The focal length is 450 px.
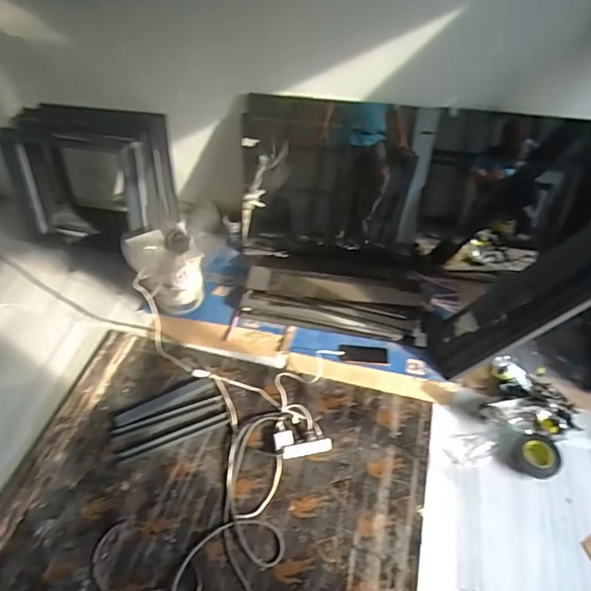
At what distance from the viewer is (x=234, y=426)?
58.30 inches

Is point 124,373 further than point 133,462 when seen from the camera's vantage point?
Yes

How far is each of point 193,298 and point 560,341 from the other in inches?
54.45

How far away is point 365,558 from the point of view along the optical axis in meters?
1.23

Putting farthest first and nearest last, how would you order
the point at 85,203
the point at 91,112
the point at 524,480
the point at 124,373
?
the point at 85,203 > the point at 91,112 > the point at 124,373 > the point at 524,480

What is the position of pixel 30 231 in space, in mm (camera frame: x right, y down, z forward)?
(-1221, -295, 2087)

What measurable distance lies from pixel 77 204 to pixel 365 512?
2.02 meters

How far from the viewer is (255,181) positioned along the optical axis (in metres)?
2.30

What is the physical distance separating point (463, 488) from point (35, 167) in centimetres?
207.5

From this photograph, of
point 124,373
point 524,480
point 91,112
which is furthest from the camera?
point 91,112

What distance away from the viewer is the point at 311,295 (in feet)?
5.82

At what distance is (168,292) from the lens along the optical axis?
5.711 feet

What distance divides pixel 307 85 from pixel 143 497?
1.48 meters

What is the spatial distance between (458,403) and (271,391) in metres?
0.64

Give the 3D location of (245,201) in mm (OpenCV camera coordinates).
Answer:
(-249, -471, 2271)

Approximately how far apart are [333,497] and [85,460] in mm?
768

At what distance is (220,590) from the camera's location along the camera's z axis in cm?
118.6

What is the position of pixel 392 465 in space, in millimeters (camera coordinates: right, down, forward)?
(298, 522, 1387)

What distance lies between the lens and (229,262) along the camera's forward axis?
6.565 ft

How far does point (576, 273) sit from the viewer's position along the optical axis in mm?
1310

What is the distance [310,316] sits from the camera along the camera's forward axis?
68.85 inches

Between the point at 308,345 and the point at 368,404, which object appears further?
the point at 308,345

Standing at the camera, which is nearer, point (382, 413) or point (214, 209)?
point (382, 413)
